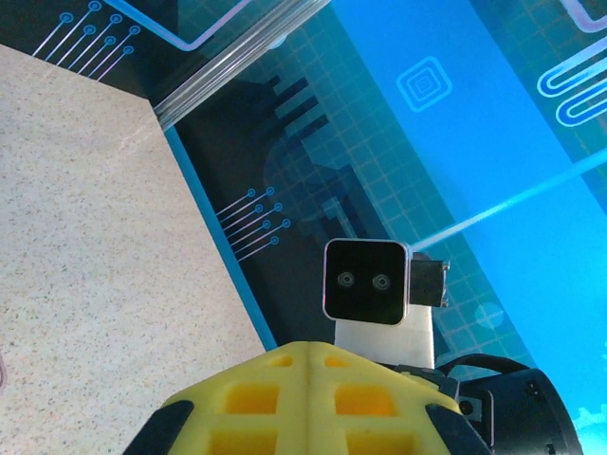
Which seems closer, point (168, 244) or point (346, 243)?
point (346, 243)

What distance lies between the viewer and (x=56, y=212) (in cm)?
45.7

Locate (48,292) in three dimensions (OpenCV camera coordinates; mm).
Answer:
(-279, 72, 400)

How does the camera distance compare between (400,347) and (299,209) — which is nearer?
(400,347)

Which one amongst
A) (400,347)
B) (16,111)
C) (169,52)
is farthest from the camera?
(169,52)

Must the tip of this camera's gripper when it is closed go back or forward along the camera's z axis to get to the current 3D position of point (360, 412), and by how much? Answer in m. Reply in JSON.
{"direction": "back", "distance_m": 0.022}

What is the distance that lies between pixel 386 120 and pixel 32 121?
0.545 metres

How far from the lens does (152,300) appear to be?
520mm

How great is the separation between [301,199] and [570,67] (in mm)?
487

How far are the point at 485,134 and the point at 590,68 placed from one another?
0.168m

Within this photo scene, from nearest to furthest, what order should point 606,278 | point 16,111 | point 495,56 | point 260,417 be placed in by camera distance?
point 260,417, point 16,111, point 606,278, point 495,56

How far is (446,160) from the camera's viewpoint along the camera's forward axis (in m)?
0.631

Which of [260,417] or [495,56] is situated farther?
[495,56]

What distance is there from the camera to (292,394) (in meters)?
0.066

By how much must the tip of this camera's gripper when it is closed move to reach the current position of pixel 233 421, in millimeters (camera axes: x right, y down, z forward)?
(-12, -3, -35)

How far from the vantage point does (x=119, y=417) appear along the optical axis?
1.307 feet

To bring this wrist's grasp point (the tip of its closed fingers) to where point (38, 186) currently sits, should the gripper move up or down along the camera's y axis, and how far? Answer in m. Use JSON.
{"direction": "up", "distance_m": 0.085}

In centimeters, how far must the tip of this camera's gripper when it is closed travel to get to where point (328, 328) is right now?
64.1

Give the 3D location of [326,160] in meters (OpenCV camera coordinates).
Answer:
(0.044, -0.127, 0.706)

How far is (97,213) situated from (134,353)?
0.200 meters

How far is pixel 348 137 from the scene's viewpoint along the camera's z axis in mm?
690

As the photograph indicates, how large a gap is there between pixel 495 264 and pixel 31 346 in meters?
0.639

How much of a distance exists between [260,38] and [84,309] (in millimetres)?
576

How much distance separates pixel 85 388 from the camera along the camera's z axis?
0.385 metres

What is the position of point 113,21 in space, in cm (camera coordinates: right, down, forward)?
(-29.5, -31.9, 56.6)

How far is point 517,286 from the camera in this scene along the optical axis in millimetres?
597

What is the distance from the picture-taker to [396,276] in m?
0.181
